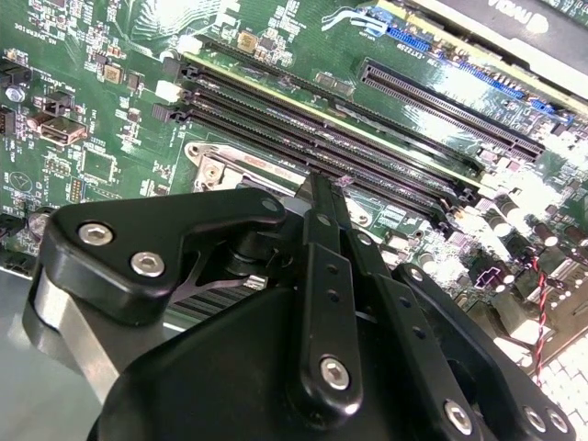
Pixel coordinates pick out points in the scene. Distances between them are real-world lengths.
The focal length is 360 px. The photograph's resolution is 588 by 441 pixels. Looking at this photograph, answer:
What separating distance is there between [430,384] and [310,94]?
0.395 feet

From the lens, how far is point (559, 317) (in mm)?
192

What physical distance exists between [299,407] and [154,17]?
0.160 meters

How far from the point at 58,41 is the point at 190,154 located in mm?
74

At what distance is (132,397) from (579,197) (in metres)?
0.215

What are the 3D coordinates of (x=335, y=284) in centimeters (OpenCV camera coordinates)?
(1.0, 1.6, 8.7)

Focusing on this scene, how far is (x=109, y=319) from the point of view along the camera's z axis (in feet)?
0.228

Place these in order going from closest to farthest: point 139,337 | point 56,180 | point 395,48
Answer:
point 139,337 → point 395,48 → point 56,180

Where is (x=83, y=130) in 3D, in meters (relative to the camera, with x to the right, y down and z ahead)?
(-0.104, -0.044, 0.179)

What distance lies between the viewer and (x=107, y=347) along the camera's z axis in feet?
0.212

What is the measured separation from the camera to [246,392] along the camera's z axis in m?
0.061

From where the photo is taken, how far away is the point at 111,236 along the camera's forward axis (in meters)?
0.073

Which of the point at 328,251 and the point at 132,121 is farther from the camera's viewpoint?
the point at 132,121

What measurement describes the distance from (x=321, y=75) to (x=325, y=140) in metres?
0.029

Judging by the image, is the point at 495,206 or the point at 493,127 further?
the point at 495,206

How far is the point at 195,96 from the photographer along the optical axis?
0.530 feet

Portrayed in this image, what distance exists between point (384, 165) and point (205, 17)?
10.4 cm

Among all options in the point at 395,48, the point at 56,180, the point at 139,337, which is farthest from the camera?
the point at 56,180

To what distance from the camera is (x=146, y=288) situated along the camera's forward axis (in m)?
0.067

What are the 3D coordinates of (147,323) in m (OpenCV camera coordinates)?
(-0.029, 0.021, 0.072)

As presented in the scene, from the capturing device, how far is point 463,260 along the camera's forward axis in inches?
8.06

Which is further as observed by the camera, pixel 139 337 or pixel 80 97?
pixel 80 97

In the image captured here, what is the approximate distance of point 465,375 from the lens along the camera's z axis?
9.5 cm
